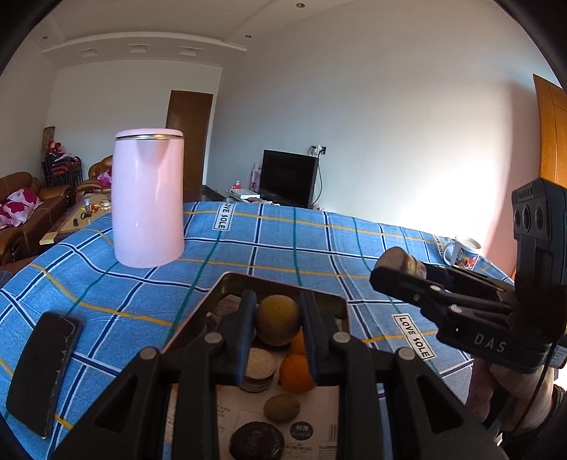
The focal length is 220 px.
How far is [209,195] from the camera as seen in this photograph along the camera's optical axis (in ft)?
12.72

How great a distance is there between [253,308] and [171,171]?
27.3cm

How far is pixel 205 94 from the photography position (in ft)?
11.23

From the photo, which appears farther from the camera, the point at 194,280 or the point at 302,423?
the point at 194,280

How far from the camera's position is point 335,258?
1.414 feet

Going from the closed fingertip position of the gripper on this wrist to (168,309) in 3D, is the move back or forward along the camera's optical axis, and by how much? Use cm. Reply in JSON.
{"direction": "forward", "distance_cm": 9.6}

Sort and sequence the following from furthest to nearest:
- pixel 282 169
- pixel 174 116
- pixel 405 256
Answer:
pixel 174 116 → pixel 282 169 → pixel 405 256

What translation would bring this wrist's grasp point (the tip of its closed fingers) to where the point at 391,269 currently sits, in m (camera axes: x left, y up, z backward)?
(-0.078, 0.016, -0.001)

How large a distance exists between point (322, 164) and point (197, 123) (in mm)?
3216

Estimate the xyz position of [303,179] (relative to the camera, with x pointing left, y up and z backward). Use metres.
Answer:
(-0.219, 0.522, -1.734)

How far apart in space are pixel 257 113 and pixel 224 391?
2955 millimetres

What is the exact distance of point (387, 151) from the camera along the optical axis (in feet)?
4.12

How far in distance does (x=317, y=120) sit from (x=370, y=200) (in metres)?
0.90

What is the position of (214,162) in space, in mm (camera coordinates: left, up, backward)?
(1183, 1504, -3799)

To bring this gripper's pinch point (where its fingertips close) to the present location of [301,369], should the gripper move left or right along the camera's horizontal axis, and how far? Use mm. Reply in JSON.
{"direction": "right", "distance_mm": 20}

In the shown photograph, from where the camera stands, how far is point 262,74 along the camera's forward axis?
2.29 meters

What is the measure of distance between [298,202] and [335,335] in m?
1.79

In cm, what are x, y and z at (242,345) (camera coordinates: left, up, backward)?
(1.3, -4.0, -7.6)

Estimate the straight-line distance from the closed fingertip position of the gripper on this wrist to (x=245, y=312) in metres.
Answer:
0.04

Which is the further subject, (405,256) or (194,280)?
(194,280)

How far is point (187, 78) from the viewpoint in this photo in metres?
3.03

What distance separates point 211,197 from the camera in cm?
374.0

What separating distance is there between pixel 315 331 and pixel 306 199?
67.93 inches

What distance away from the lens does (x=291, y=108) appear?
1.96 meters

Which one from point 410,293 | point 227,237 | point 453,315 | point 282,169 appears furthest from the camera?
point 282,169

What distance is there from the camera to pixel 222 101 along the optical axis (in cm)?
336.3
